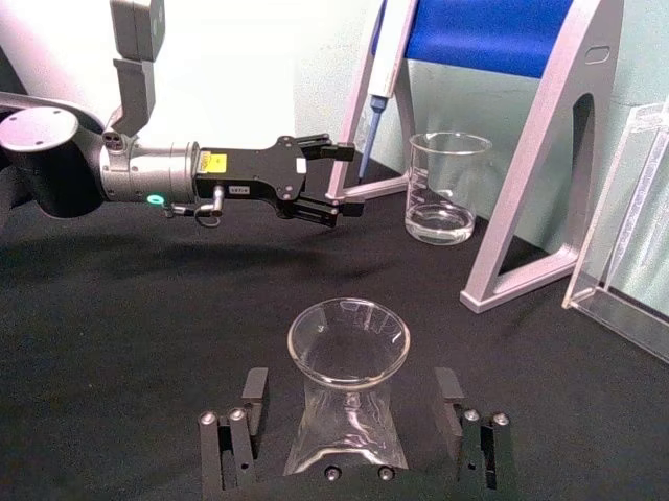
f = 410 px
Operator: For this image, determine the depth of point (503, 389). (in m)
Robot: 0.311 metres
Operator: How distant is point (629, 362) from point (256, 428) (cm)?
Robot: 33.3 centimetres
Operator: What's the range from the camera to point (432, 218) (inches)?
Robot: 19.4 inches
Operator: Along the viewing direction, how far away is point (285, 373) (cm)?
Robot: 32.7 centimetres
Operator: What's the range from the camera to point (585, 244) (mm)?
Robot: 361 millimetres
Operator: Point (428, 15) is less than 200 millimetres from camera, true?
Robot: no
